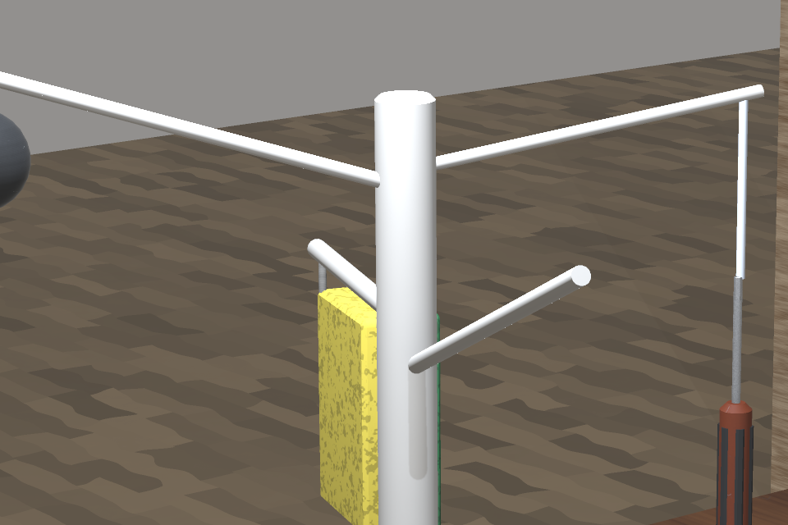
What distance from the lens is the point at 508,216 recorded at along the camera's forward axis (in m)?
5.172

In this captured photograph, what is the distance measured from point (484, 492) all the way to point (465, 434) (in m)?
0.246

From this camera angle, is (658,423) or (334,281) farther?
(334,281)

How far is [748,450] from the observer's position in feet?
4.332

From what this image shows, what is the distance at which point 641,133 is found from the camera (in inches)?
231.46

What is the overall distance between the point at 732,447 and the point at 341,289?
0.611ft

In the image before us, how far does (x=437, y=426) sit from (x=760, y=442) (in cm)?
259.3

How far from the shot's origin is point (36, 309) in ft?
15.029

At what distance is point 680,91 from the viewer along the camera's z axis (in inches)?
248.54

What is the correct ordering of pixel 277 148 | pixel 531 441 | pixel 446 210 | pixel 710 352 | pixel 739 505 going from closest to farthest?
pixel 277 148 → pixel 739 505 → pixel 531 441 → pixel 710 352 → pixel 446 210

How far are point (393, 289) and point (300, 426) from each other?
273.5cm

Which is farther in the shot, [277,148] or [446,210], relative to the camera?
[446,210]

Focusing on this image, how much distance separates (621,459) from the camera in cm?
381.7

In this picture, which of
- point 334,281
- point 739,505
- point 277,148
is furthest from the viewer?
point 334,281

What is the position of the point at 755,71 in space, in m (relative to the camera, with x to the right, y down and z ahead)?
(0.763, -0.403, 6.534)

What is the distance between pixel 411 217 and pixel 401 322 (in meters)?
0.044

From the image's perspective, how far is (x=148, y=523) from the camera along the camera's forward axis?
358.6cm

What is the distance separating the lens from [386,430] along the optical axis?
4.147 feet

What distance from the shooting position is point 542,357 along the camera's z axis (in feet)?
14.086

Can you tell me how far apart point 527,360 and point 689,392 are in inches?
10.55

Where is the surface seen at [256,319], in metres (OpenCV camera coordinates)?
(-0.200, 0.083, 4.513)

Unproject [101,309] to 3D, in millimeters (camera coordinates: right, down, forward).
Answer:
(-432, 70, 4578)
